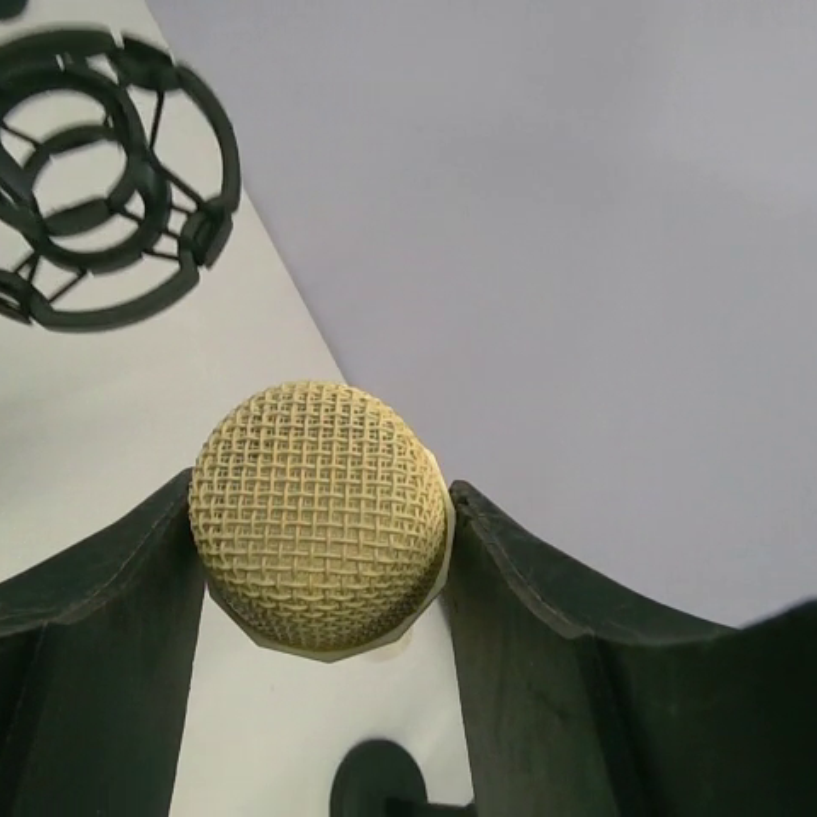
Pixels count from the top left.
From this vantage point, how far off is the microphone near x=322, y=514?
11.2 cm, roughly.
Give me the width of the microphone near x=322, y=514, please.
It measures about 4.5 cm.
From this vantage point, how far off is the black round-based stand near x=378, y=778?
Around 61.6 cm.
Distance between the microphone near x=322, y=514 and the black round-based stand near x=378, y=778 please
That's roughly 60.2 cm.
